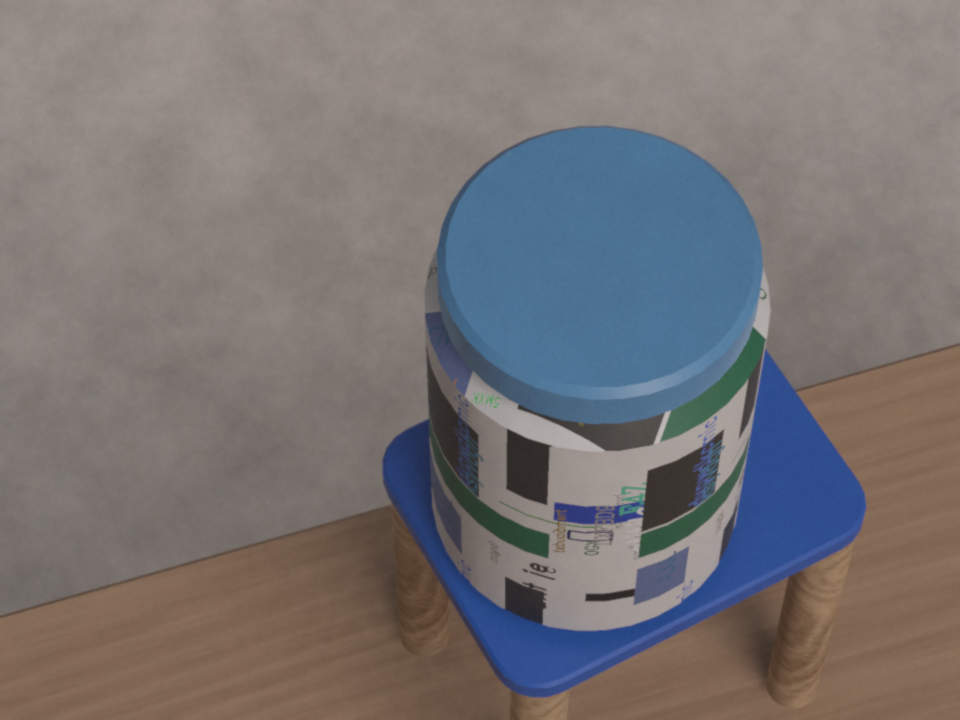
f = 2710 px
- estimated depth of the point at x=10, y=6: 172.1 cm.
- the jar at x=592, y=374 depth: 60.2 cm.
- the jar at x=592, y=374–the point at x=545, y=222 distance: 4.2 cm.
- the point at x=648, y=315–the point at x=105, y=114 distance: 111.1 cm.
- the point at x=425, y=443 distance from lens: 73.2 cm.
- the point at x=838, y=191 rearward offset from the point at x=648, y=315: 103.7 cm.
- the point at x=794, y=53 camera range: 170.0 cm.
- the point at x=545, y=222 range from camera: 62.3 cm.
